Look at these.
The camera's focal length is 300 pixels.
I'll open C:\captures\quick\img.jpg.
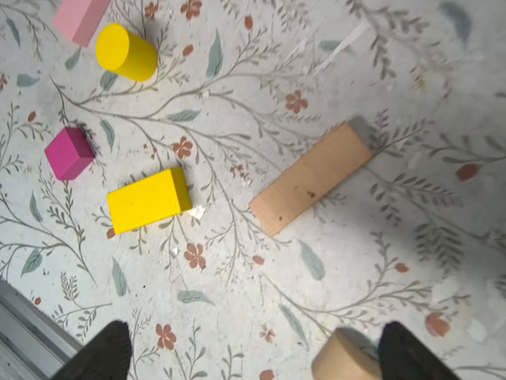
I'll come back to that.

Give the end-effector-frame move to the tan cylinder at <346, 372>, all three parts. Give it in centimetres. 5.2 right, 8.1 down, 3.7 forward
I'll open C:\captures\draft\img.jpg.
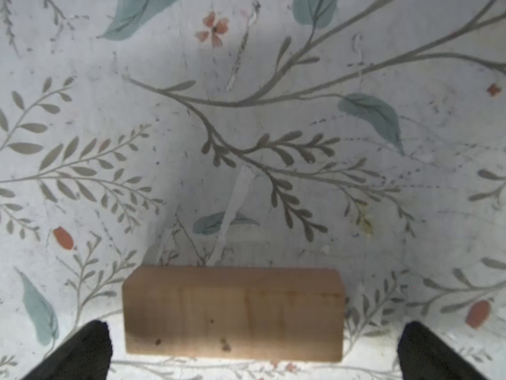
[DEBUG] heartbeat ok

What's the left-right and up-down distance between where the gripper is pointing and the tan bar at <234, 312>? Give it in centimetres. 0.6 left, 0.1 up
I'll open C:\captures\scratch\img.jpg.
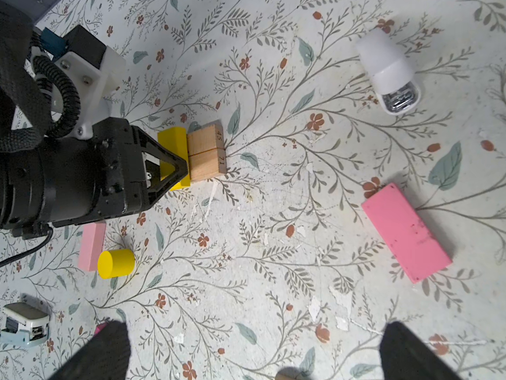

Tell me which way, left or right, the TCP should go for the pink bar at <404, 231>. right
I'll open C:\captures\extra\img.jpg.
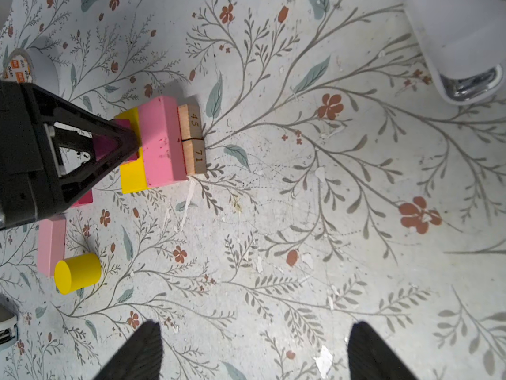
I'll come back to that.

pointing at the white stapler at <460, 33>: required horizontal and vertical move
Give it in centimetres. 7.8 right, 8.0 up
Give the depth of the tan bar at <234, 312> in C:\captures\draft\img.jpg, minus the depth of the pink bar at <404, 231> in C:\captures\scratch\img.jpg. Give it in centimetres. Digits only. -10.5
